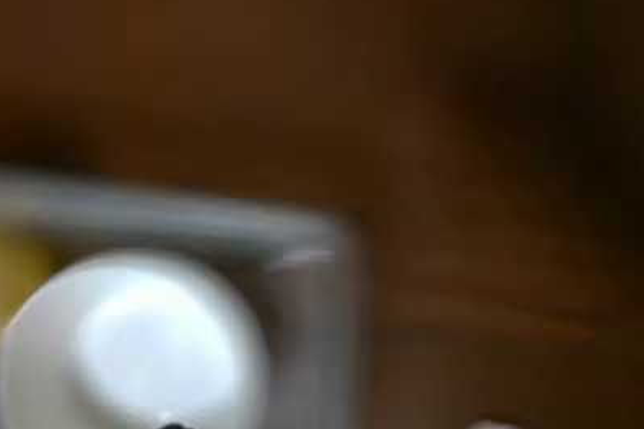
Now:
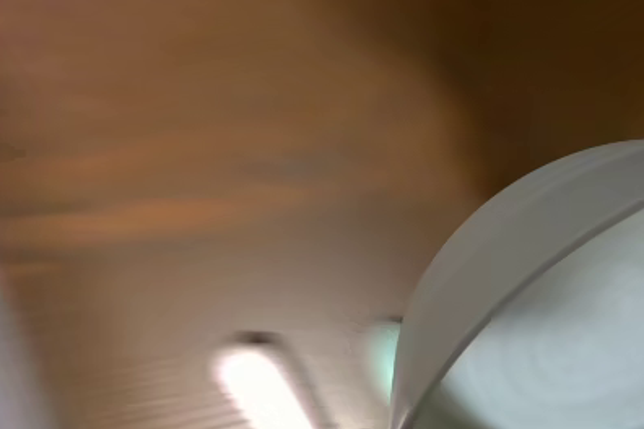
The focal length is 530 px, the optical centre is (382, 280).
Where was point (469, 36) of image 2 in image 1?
out of view
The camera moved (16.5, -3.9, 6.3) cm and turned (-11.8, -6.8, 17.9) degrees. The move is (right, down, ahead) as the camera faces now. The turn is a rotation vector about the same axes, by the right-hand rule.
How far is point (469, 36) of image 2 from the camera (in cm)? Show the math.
In image 1: out of view, so can't triangulate
Estimated depth: about 21.5 cm
